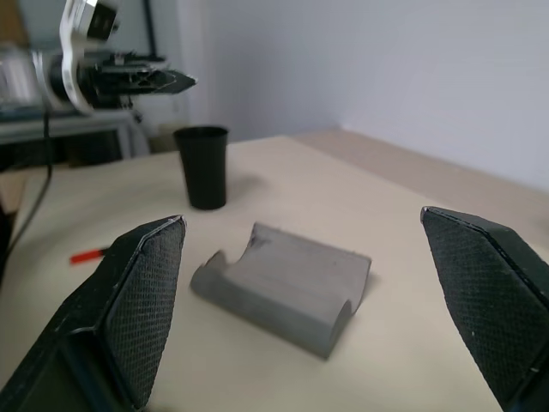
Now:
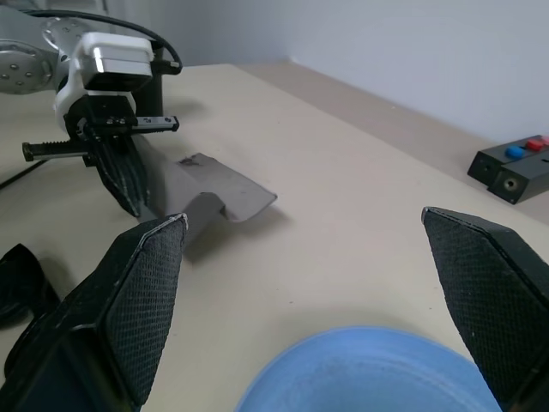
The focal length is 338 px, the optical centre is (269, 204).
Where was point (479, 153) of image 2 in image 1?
out of view
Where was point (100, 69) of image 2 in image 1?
moved
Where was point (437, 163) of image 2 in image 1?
[516, 225]
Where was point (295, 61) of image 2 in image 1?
[346, 128]
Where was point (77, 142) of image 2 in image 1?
hidden
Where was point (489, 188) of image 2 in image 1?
out of view
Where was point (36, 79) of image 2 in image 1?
moved
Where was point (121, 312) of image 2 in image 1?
on the gripper
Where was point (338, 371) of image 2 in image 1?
out of view
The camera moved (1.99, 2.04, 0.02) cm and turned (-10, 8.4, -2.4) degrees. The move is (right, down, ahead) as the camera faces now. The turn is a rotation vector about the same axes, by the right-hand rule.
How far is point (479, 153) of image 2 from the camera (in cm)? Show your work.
Same point in image 1: out of view, so can't triangulate
Depth ≈ 47.2 cm
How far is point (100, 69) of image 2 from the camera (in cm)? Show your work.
Same point in image 1: it moved, so can't triangulate
Depth ≈ 22.9 cm
